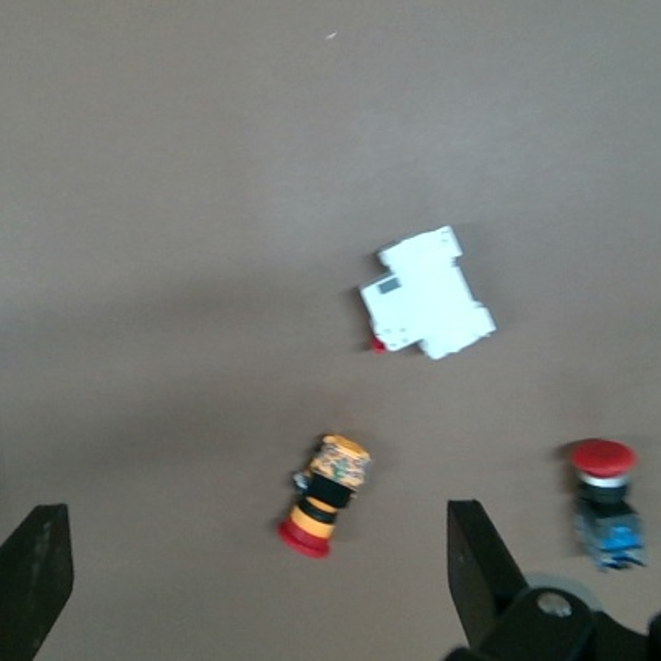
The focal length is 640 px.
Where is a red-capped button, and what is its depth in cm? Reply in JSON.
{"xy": [603, 503], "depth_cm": 41.3}
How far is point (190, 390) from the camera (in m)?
0.445
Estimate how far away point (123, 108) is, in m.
0.430
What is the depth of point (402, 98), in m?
0.424
